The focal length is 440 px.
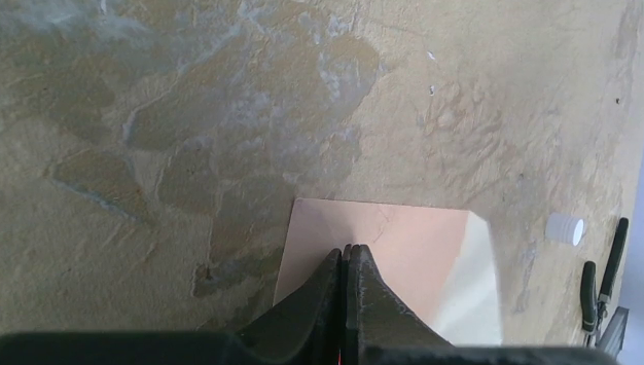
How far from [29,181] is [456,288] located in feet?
0.615

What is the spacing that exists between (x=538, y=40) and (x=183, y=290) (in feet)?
0.720

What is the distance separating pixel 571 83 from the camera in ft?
0.921

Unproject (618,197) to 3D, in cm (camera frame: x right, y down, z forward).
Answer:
(33.2, 1.7, 45.8)

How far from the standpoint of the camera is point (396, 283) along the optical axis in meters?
0.181

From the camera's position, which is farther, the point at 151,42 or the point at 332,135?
the point at 332,135

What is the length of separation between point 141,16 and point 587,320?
51.2 cm

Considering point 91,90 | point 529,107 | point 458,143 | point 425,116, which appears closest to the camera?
point 91,90

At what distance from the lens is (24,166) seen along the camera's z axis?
0.088m

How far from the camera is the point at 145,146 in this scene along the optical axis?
102 mm

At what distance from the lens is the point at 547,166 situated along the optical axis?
0.280 m

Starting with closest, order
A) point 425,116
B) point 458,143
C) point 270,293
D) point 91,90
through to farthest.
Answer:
point 91,90 < point 270,293 < point 425,116 < point 458,143

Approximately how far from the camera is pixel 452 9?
17.0cm

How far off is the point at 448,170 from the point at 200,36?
0.124 metres

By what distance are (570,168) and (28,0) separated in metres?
0.333

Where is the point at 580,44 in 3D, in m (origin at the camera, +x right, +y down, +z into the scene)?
(0.175, -0.093, 0.279)

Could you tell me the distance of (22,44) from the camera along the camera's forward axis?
0.274 ft

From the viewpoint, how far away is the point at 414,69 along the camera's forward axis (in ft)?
0.528

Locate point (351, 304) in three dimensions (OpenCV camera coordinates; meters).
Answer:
(0.006, 0.026, 0.092)

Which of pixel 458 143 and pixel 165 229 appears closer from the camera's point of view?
pixel 165 229

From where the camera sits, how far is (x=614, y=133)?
38.7cm

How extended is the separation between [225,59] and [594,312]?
0.486m
